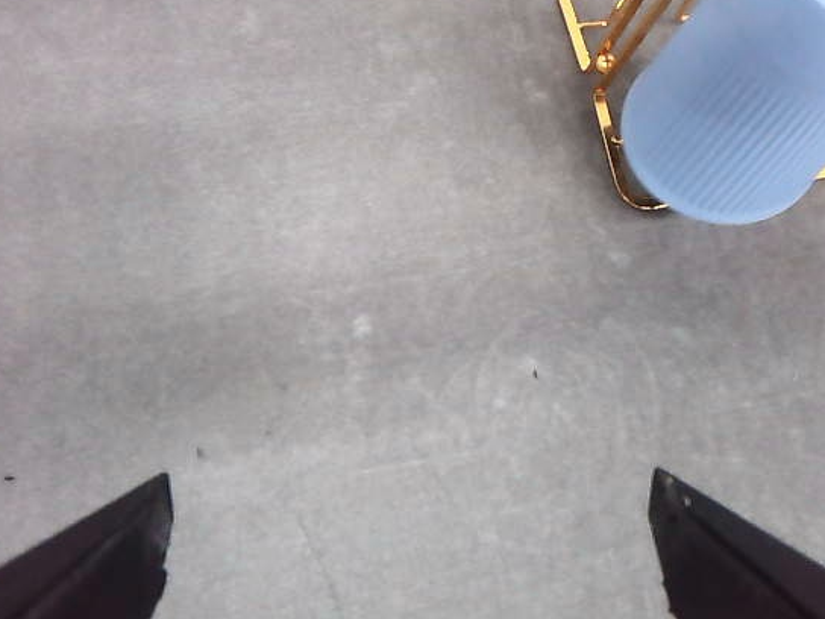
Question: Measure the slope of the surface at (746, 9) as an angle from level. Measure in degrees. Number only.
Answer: 89

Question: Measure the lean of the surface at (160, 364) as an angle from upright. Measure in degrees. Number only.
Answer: 90

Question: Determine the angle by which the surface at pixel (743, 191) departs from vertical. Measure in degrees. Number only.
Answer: 4

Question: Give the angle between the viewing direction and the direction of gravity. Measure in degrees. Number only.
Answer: 16

